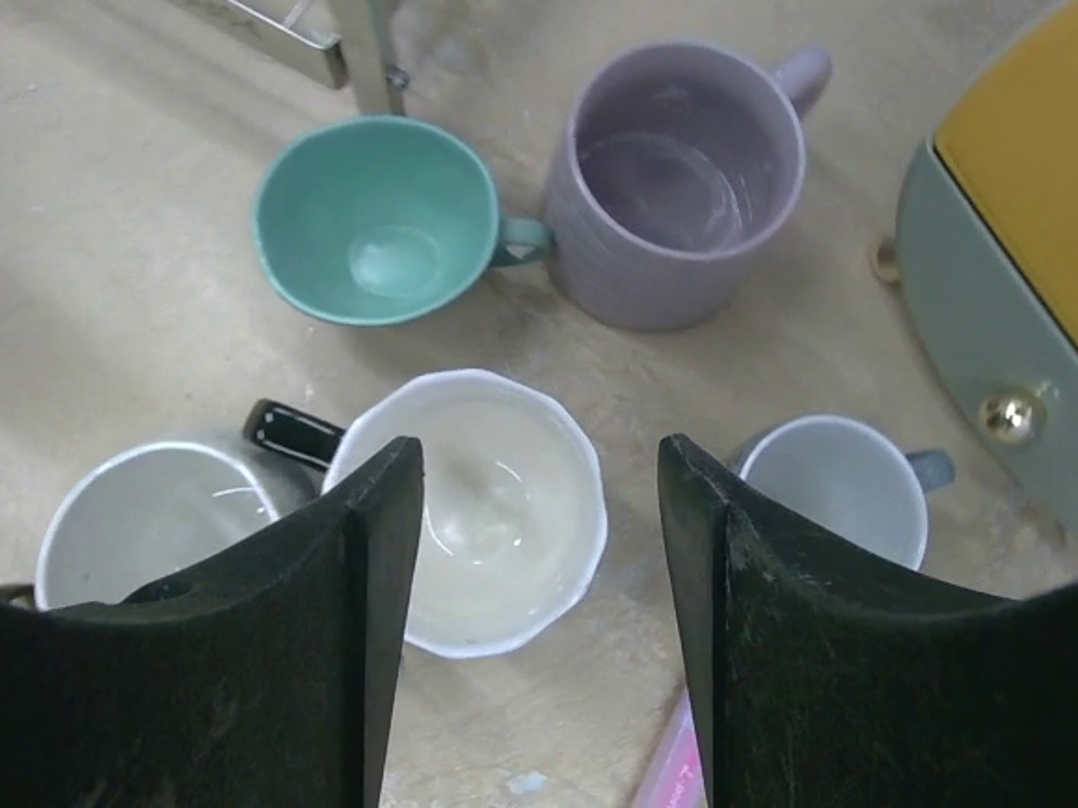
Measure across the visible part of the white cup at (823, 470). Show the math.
True span ≈ 6.5 cm
Edge pixels: (748, 441), (926, 510)
Apparent span = √((926 − 748)² + (510 − 441)²) = 191 px
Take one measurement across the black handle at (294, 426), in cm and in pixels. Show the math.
True span ≈ 1.4 cm
Edge pixels: (283, 454), (301, 411)
Apparent span = √((301 − 283)² + (454 − 411)²) = 47 px
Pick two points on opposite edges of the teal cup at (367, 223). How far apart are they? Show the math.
True span ≈ 9.5 cm
Edge pixels: (266, 273), (487, 166)
Apparent span = √((487 − 266)² + (273 − 166)²) = 246 px
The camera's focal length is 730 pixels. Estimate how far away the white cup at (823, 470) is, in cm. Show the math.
Depth = focal length × true span ÷ apparent span = 730 × 6.5 ÷ 191 = 24.8 cm
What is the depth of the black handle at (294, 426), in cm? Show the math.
Depth = focal length × true span ÷ apparent span = 730 × 1.4 ÷ 47 = 21.7 cm
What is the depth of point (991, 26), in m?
0.390
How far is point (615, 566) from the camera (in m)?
0.323
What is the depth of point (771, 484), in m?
0.291
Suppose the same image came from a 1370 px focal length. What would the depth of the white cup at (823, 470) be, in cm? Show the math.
Depth = focal length × true span ÷ apparent span = 1370 × 6.5 ÷ 191 = 46.6 cm
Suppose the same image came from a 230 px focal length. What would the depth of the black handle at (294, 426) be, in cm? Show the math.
Depth = focal length × true span ÷ apparent span = 230 × 1.4 ÷ 47 = 6.9 cm
